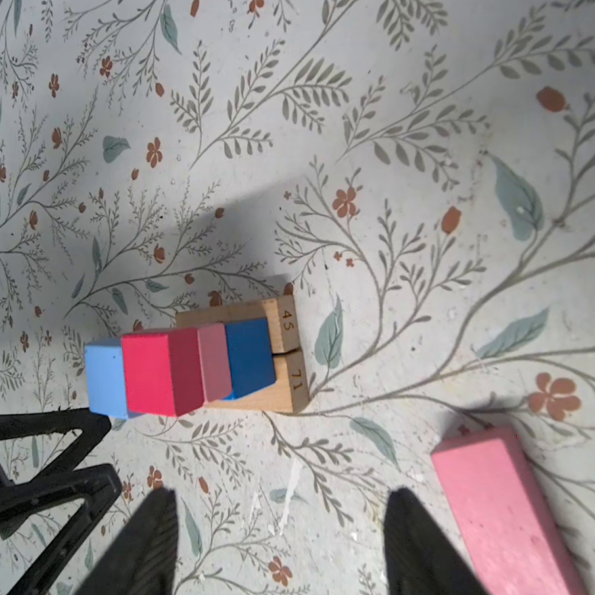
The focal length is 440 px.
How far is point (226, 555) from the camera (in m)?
0.256
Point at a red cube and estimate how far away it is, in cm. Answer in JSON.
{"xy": [162, 353], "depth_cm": 16.7}
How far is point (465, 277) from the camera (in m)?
0.172
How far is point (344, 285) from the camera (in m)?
0.204
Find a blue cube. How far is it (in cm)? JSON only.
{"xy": [249, 353], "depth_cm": 19.9}
